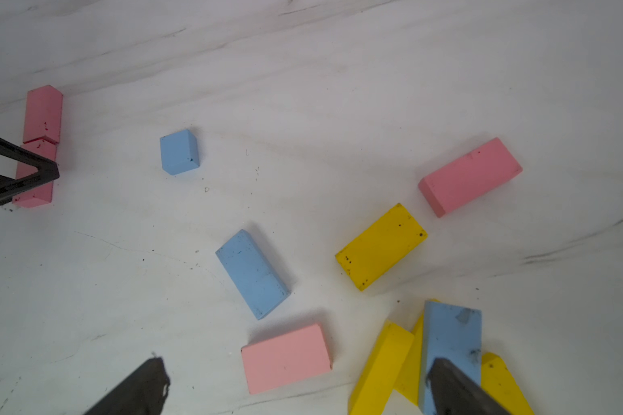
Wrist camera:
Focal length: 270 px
Question: How wide does the hand have to open to take the pink block seen at [488, 166]? In cm, please.
Answer: 3.0

Question: How wide does the hand have to open to take the light blue block seen at [178, 144]? In cm, please.
Answer: 3.3

Question: The light blue block seen at [178, 144] and the long pink brick seen at [43, 98]: which of them is farther from the lens?
Answer: long pink brick

Question: how far is it the long pink brick seen at [43, 98] to the light blue block seen at [178, 144]
In cm, please.
Answer: 17.5

